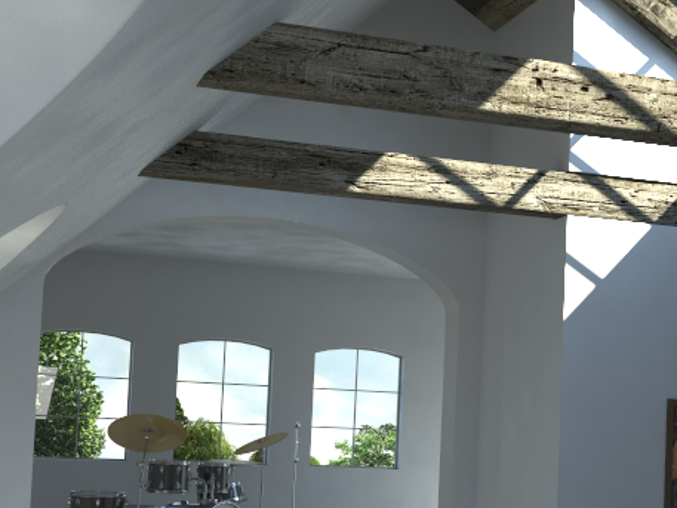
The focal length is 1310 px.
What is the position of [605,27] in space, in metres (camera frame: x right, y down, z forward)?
(1.53, -1.30, 7.55)

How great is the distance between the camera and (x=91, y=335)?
13.1 meters

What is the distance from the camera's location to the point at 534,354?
7.65 meters

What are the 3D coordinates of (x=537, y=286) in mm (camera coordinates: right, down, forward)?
(1170, 190, 7690)

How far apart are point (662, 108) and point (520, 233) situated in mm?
2696

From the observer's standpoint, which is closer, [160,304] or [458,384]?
[458,384]

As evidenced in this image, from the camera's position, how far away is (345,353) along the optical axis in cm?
1369

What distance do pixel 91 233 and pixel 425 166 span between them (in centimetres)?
210

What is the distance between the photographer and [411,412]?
1369 cm

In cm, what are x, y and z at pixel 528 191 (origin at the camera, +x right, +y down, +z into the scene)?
(106, -35, 733)

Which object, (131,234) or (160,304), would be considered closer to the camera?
(131,234)

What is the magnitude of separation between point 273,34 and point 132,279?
27.6 feet

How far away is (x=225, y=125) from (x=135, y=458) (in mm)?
5657

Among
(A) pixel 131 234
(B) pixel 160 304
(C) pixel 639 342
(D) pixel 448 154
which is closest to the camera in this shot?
(C) pixel 639 342

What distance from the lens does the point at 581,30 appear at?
7.51 m

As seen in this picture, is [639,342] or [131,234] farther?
[131,234]

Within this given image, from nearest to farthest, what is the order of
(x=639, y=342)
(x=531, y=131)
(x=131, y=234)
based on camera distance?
(x=639, y=342) → (x=531, y=131) → (x=131, y=234)

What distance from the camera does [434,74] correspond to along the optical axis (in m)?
5.13

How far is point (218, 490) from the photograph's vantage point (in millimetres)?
11119

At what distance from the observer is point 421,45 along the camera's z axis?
5.13 m

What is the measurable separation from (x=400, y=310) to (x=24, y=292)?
648 cm

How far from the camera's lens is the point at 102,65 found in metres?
3.26

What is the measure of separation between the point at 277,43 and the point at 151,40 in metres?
1.59
